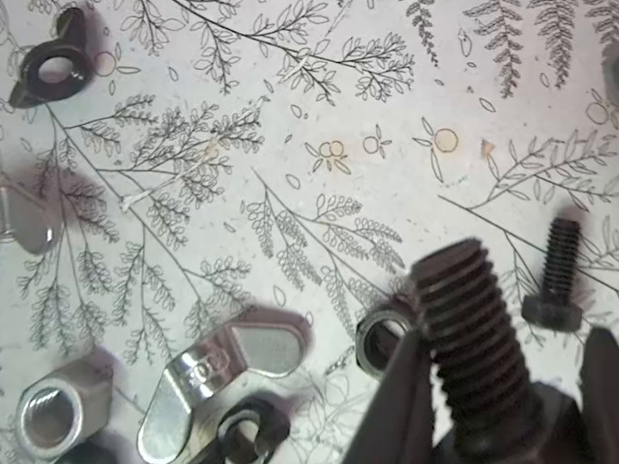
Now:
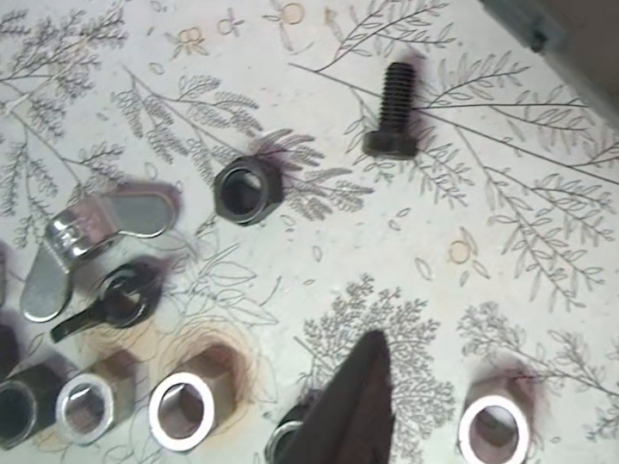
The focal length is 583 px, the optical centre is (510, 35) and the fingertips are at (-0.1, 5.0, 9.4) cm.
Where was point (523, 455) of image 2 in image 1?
out of view
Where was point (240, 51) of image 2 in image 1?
[386, 174]
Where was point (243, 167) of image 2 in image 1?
[389, 316]
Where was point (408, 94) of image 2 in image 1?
[573, 256]
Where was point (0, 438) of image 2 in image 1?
out of view
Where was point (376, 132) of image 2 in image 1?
[541, 300]
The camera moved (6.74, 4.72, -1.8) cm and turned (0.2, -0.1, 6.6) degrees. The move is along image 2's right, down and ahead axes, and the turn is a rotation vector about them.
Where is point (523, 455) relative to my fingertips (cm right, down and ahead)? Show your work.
Same point in image 1: out of view, so can't triangulate
Depth by eye ≈ 18.8 cm
Right of the camera ≈ 0.4 cm
Down from the camera ≈ 12.7 cm
From the fingertips = (right, down, depth) - fingertips = (0.4, 12.7, 18.8) - (-0.1, 5.0, 9.4) = (0.5, 7.7, 9.4) cm
Between the fingers? no
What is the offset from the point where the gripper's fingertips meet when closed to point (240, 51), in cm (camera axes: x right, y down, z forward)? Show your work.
Same point in image 1: (386, 174)
Lens distortion: small
Corrected for the turn = (386, 174) rotated by (-0.2, 0.1, -6.6) degrees = (404, 189)
Shift in x = 404 - 240 = 164 px
Pixels from centre = 404 - 510 = -106 px
Depth = (focal length × move right - pixels from centre × move ahead) / shift = (583 × 6.74 - (-106) × (-1.8)) / 164 = (3929.42 - 190.8) / 164 = 3738.62 / 164 = 22.8 cm
Right of the camera = (x - centre x) × depth / focal length = (240 - 510) × 22.8 / 583 = -10.6 cm
Down from the camera = (y - centre y) × depth / focal length = (51 - 35) × 22.8 / 583 = 0.6 cm
From the fingertips = (right, down, depth) - fingertips = (-10.6, 0.6, 22.8) - (-0.1, 5.0, 9.4) = (-10.5, -4.4, 13.4) cm
Between the fingers? no
